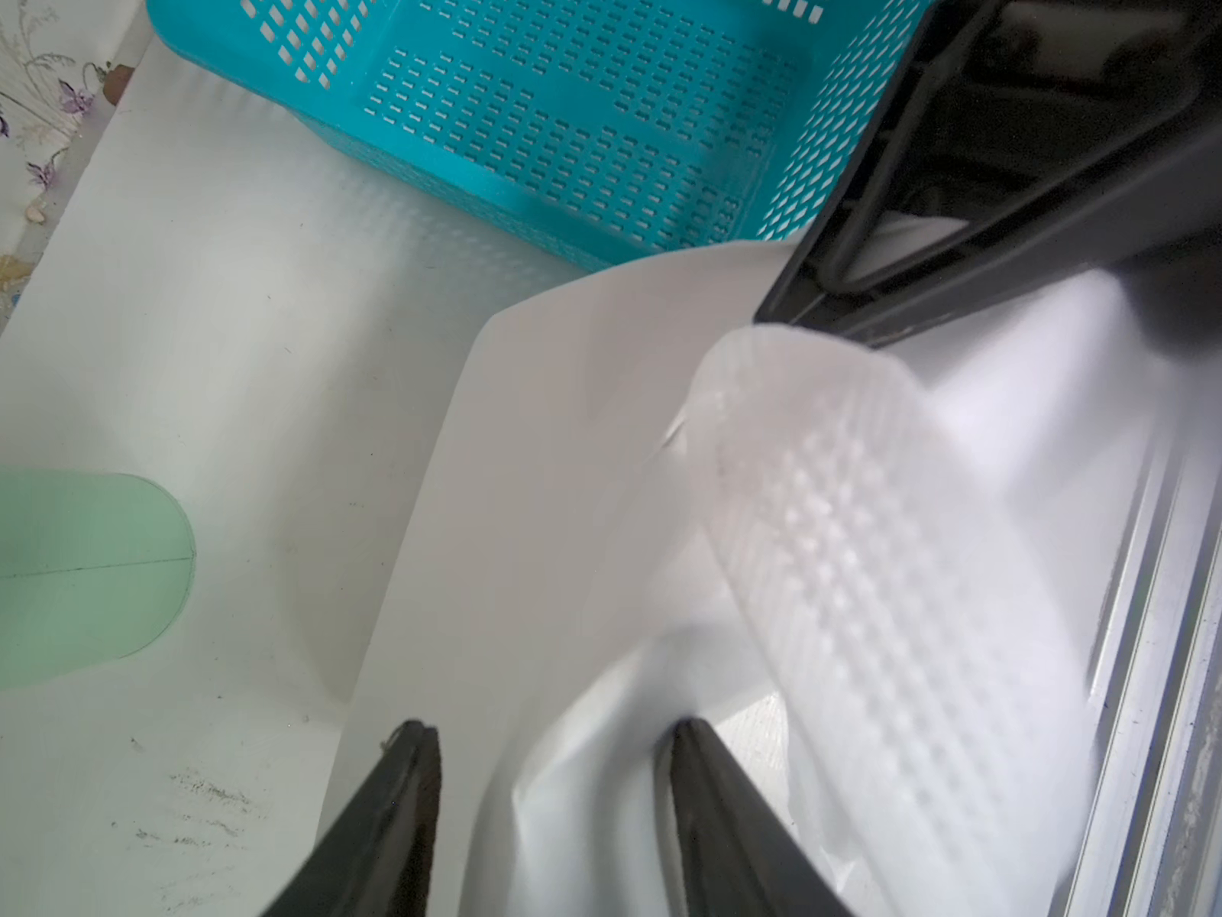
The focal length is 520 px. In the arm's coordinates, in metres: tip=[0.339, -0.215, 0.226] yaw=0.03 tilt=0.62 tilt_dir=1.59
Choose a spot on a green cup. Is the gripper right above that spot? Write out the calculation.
Green cup: at (9, 587)
Going straight down, the gripper lands at: (559, 599)
Gap right in the picture ≈ -0.226 m
Gap up in the picture ≈ 0.018 m
Picture right, in the arm's axes = (cos(yaw), sin(yaw)) = (cos(0.03), sin(0.03)) = (1.000, 0.030)
Picture up, in the arm's axes = (-sin(yaw), cos(yaw)) = (-0.030, 1.000)
Move = gap right × picture right + gap up × picture up = -0.226 × (1.000, 0.030) + 0.018 × (-0.030, 1.000) = (-0.227, 0.011) m
New position = tip + move = (0.339, -0.215) + (-0.227, 0.011) = (0.112, -0.204) m
Length of the move = √((-0.227)² + 0.011²) = 0.227 m
Lined up (within 0.02 m)? 0.227 ≥ 0.02, so no
